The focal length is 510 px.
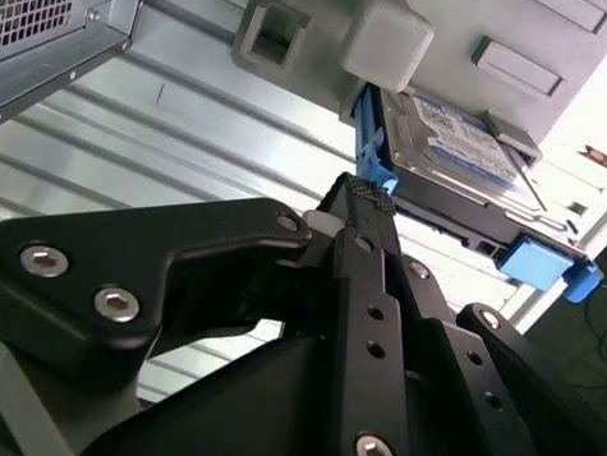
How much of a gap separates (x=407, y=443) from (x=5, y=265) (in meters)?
0.06

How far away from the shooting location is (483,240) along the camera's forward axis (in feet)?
0.72

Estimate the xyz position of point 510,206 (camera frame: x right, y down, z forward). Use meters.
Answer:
(0.093, -0.010, 0.223)

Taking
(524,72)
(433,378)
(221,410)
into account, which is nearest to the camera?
(221,410)

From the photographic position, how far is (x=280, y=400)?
2.95 inches

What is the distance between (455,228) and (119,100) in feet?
0.86

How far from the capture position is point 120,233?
0.280 ft

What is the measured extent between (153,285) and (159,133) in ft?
1.04

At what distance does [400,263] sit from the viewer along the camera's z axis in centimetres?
12.3

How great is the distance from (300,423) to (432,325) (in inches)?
1.53

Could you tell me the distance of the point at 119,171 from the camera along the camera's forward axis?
396 mm

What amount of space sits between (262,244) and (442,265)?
0.34 m

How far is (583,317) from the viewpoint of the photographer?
144.2 cm

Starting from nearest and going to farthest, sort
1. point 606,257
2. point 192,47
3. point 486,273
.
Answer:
point 192,47 → point 486,273 → point 606,257

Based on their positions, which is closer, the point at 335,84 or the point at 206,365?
the point at 335,84

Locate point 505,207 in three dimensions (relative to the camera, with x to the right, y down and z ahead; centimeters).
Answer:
(8.8, -0.9, 21.7)

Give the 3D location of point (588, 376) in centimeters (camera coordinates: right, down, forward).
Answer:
(90.7, 47.2, 155.9)

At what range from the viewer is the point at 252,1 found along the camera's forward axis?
0.32 m

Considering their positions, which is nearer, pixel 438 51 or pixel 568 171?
pixel 438 51

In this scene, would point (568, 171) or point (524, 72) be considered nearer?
point (524, 72)

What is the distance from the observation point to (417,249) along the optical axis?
0.41m

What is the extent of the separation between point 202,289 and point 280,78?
26.8 centimetres

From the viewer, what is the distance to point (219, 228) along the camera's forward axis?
0.10 metres
